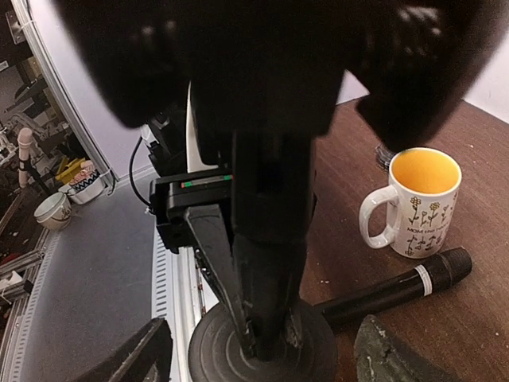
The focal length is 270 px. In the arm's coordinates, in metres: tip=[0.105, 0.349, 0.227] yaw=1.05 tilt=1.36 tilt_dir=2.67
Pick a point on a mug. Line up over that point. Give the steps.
Mug: at (417, 199)
Where the gripper would land: (298, 379)
Error right in the picture: about 0.142 m
Error up in the picture: about 0.148 m
Picture right, in the arm's axes = (cos(yaw), sin(yaw)) = (cos(1.05), sin(1.05)) = (0.498, 0.867)
Picture up, in the arm's axes = (-sin(yaw), cos(yaw)) = (-0.867, 0.498)
Move = error right * picture right + error up * picture up = 0.142 * (0.498, 0.867) + 0.148 * (-0.867, 0.498) = (-0.058, 0.197) m
New position = tip + move = (0.105, 0.349) + (-0.058, 0.197) = (0.047, 0.546) m
Length of the move = sqrt((-0.058)^2 + 0.197^2) = 0.205 m
Lined up to begin with (within 0.02 m)? 0.205 >= 0.02, so no
